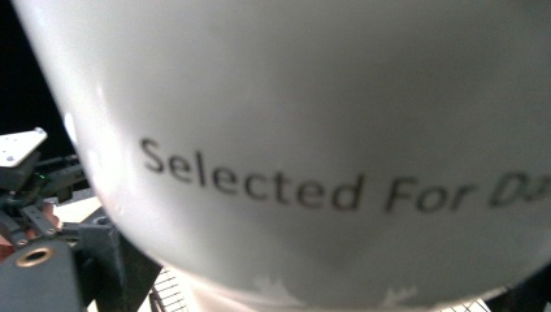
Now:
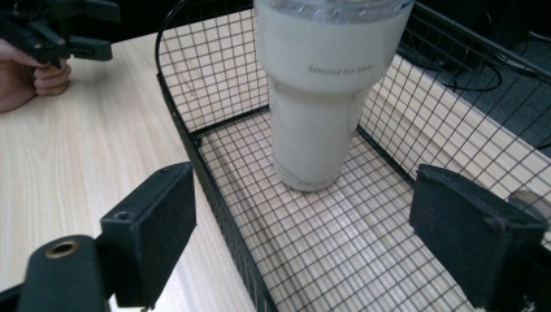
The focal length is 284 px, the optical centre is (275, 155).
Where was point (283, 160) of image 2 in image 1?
out of view
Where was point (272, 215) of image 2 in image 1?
out of view
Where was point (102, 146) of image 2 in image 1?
out of view
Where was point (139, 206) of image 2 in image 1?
on the gripper
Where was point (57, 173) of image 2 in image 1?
out of view
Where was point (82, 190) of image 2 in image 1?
out of view
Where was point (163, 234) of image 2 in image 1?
on the gripper
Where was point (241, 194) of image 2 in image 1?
out of view
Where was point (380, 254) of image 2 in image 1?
out of view
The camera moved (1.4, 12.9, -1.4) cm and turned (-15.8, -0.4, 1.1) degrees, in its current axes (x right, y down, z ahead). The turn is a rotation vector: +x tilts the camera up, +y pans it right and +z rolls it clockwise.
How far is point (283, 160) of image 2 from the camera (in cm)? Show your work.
Match in image 1: out of view, so can't triangulate
Estimated depth ≈ 27.3 cm
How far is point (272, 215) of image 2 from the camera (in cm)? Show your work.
Match in image 1: out of view, so can't triangulate
Estimated depth ≈ 29.2 cm
